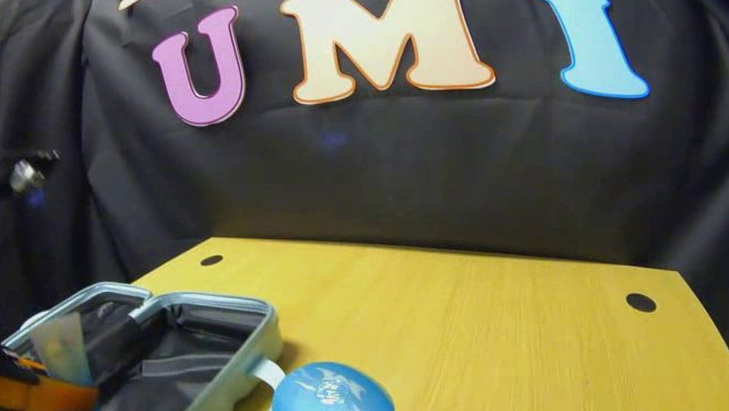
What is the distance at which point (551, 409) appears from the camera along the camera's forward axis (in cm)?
27.9

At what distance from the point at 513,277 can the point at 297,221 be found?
0.482 metres

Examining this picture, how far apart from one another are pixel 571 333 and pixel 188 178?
0.911m

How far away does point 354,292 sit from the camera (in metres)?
0.563

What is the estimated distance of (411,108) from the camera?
642 mm

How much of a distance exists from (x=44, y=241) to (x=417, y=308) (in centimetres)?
103.2

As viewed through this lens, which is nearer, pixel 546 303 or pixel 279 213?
pixel 546 303

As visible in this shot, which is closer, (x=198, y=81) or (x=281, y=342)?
(x=281, y=342)

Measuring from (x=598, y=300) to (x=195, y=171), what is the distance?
0.929 meters

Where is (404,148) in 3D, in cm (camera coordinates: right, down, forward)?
(7.7, -12.8, 67.0)

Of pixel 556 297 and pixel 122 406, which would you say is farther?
pixel 556 297

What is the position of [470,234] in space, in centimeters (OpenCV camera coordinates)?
(21.6, 5.9, 68.8)

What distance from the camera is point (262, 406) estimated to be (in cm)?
32.4

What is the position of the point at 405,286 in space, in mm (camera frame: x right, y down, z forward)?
(70, 152, 568)

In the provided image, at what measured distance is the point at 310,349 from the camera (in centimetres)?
41.9

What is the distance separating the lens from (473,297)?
1.695ft

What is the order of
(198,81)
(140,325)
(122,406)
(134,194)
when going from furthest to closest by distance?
1. (134,194)
2. (198,81)
3. (140,325)
4. (122,406)

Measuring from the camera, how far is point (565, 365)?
1.120ft

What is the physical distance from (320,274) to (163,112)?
635 millimetres

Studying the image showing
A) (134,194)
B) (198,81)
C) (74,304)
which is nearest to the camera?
(74,304)

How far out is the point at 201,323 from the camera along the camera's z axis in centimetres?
43.9

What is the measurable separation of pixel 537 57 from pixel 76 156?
1.201 metres

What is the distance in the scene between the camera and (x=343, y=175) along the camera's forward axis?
0.722 meters
